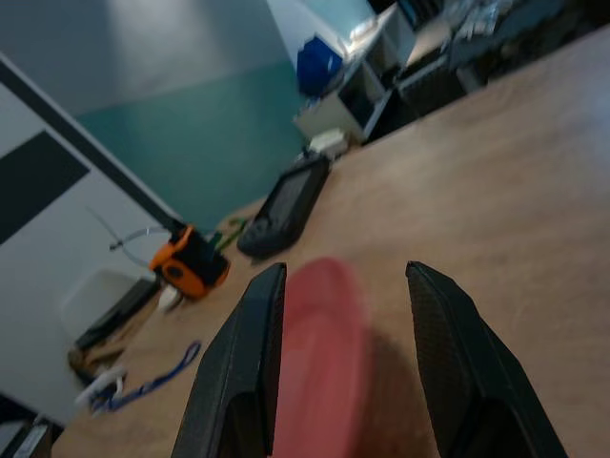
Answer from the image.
The distance from the camera to pixel (x=172, y=229) is 0.558 m.
The distance of pixel (x=223, y=330) from pixel (x=457, y=383) is about 0.046 m.
The vector from pixel (x=217, y=379) to pixel (x=111, y=347) has a length of 1.260 m.
Looking at pixel (x=111, y=347) and pixel (x=457, y=383), the camera sits closer to pixel (x=457, y=383).
